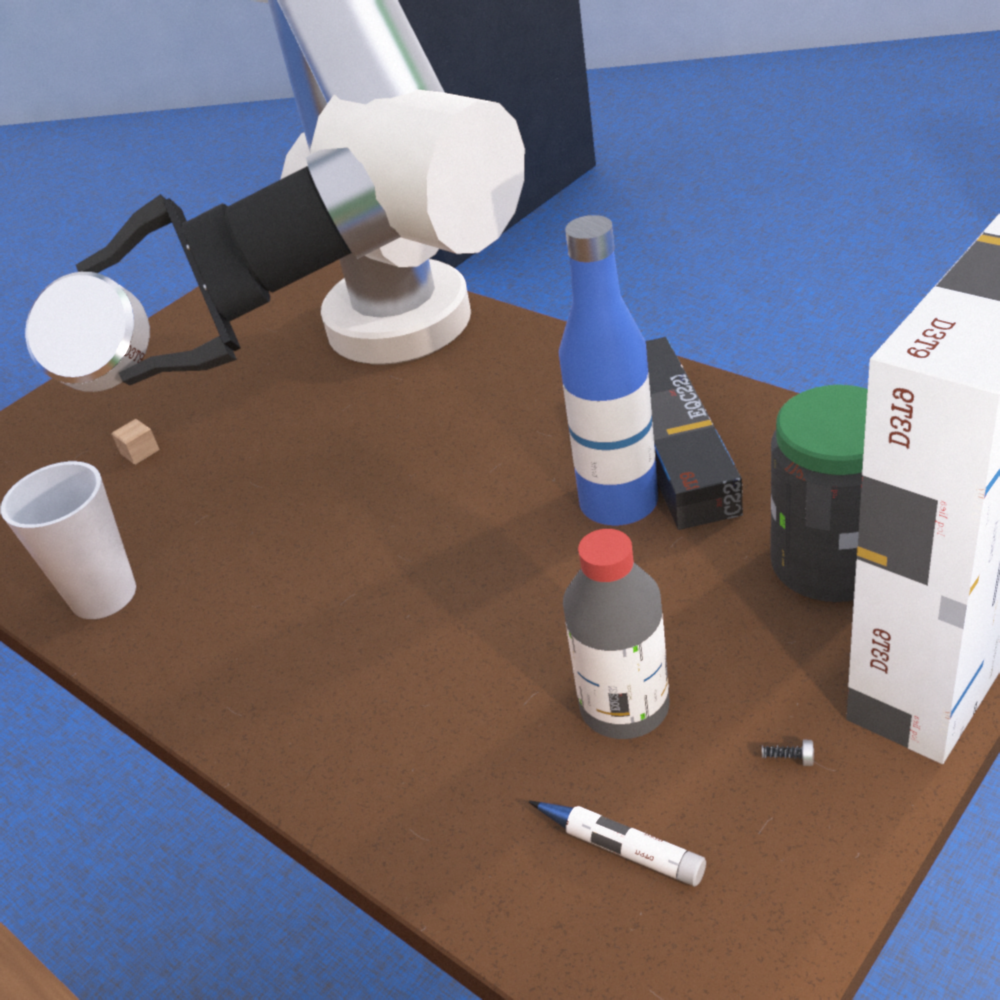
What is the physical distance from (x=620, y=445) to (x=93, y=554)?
0.384m

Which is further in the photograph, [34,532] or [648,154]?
[648,154]

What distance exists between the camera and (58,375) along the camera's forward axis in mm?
869

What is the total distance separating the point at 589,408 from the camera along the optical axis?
0.818 metres

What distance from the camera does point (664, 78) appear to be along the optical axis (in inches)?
129.38

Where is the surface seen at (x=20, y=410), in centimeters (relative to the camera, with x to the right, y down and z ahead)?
(-45.5, -8.5, 112.9)

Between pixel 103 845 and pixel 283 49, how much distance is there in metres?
1.121

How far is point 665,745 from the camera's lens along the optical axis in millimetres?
729

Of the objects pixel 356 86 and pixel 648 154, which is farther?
pixel 648 154

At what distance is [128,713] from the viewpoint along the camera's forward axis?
0.814 m

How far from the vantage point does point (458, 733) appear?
29.89 inches

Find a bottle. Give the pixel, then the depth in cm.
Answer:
[616,639], 67.8 cm

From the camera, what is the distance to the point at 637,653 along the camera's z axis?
68.9cm

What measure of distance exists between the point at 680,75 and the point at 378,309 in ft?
8.173

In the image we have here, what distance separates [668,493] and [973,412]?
0.356m

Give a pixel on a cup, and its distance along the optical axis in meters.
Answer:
(72, 539), 0.833 meters

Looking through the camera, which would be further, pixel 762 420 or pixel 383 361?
pixel 383 361

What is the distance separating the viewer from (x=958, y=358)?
0.540 metres

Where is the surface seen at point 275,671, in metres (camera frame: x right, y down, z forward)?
(-0.156, 0.119, 0.824)
